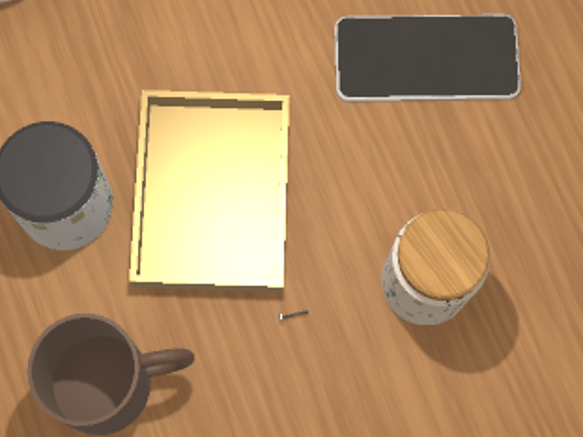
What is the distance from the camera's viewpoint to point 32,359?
942 mm

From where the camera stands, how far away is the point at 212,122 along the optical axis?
1085 millimetres

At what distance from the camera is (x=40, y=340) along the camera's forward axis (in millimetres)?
945

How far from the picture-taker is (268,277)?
1.06 meters

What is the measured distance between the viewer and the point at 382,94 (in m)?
1.09

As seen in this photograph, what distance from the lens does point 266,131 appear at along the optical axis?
1.08m

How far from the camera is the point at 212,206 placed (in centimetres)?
107.0

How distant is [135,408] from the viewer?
0.99 metres

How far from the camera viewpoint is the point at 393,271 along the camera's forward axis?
97.0 cm
